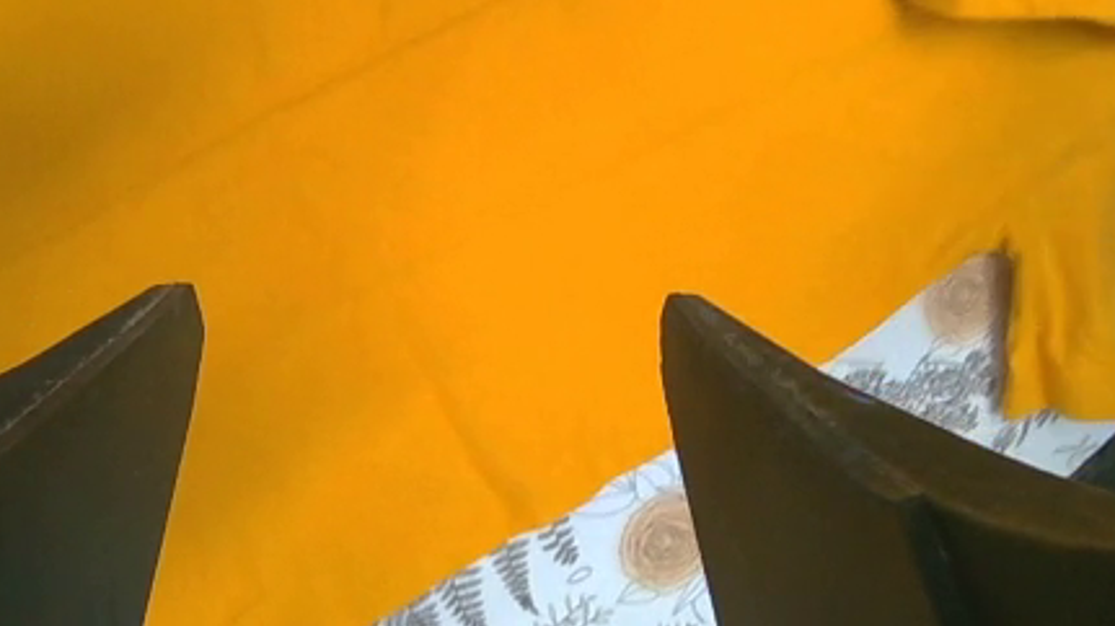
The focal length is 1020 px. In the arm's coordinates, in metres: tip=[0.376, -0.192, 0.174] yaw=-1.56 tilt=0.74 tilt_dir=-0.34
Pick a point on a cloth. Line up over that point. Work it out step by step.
Cloth: pixel (492, 27)
Spot straight below the gripper: (274, 157)
Gap right in the image ≈ 0.065 m
Gap up in the image ≈ 0.036 m
Image right, in the arm's axes = (cos(yaw), sin(yaw)) = (cos(-1.56), sin(-1.56)) = (0.011, -1.000)
Image up, in the arm's axes = (-sin(yaw), cos(yaw)) = (1.000, 0.011)
Move = gap right × image right + gap up × image up = 0.065 × (0.011, -1.000) + 0.036 × (1.000, 0.011) = (0.037, -0.065) m
Target = tip + move = (0.376, -0.192) + (0.037, -0.065) = (0.413, -0.257) m
Distance to move = √(0.037² + (-0.065)²) = 0.075 m
Already lined up (within 0.02 m)? 0.075 ≥ 0.02, so no
